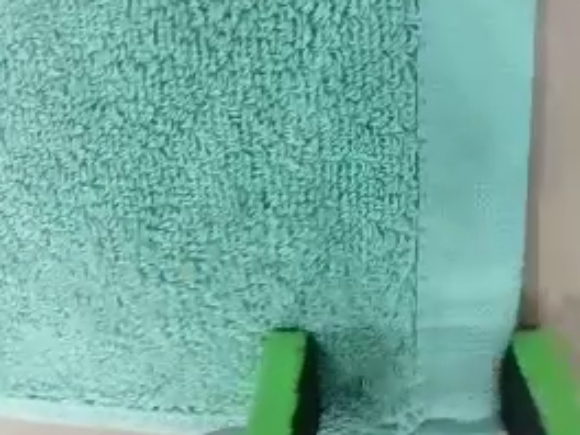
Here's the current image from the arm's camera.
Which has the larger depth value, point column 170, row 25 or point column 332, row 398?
Point column 332, row 398

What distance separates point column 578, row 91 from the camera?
127 mm

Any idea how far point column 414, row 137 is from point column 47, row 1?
71 mm

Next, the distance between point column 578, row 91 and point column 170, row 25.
72 mm

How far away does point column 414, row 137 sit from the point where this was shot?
136 mm

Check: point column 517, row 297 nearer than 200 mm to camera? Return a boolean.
True

